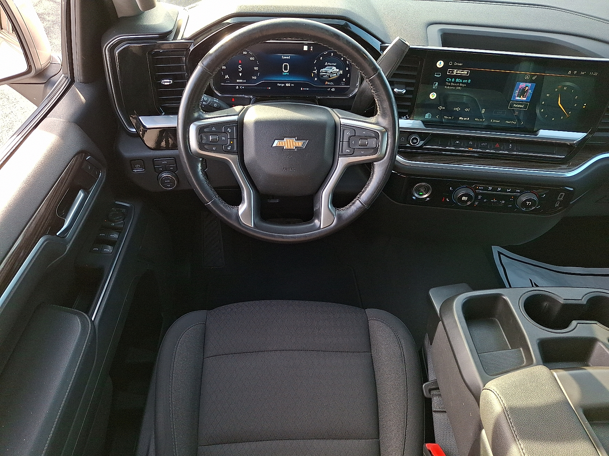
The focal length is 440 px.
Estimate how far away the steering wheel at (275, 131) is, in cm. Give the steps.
Opposite edges: (287, 18), (287, 242)
Real size ≈ 39.9 cm
Apparent size = 242 - 18 = 224 px
Distance = focal length * real size / apparent size = 440 * 39.9 / 224 = 78.4 cm
